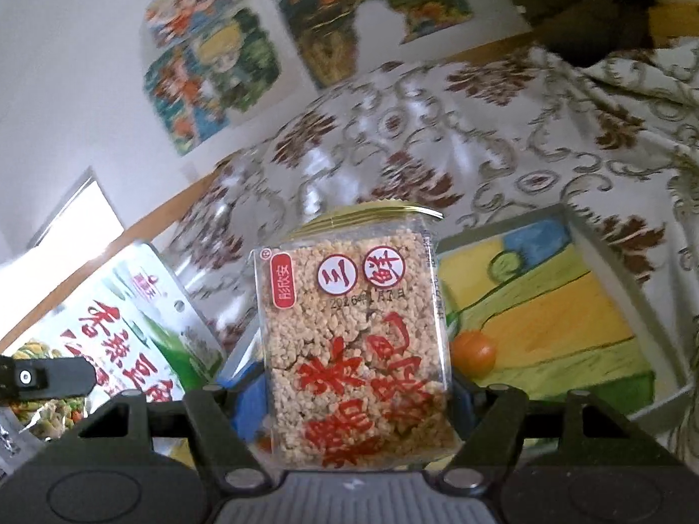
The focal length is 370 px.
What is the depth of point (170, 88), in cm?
107.4
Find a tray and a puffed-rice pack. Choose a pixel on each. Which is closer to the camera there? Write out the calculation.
Tray: pixel (596, 254), depth ≈ 25.9 cm
Puffed-rice pack: pixel (355, 354), depth ≈ 12.4 cm
Depths: 12.4 < 25.9
Closer: puffed-rice pack
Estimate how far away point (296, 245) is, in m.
0.136
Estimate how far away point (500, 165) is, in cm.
49.4
